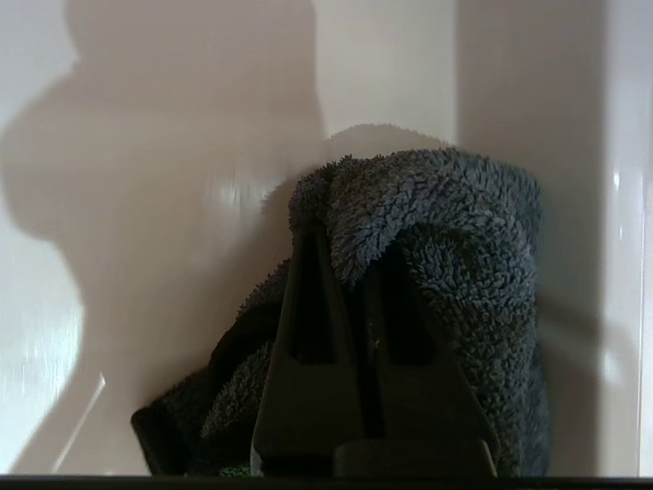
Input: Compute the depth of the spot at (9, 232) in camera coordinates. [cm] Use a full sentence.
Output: From where the picture was taken, the spot at (9, 232) is about 13.2cm away.
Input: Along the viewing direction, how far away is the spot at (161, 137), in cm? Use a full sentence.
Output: The z-distance from the camera to the spot at (161, 137) is 14.5cm.
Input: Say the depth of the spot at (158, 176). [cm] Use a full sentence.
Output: The spot at (158, 176) appears at a camera distance of 14.5cm.
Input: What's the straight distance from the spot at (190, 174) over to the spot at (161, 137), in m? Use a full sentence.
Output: Going straight from the spot at (190, 174) to the spot at (161, 137) covers 0.015m.
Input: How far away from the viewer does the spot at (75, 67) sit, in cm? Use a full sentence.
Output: The spot at (75, 67) appears at a camera distance of 13.7cm.
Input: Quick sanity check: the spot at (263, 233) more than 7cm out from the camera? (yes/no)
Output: Yes
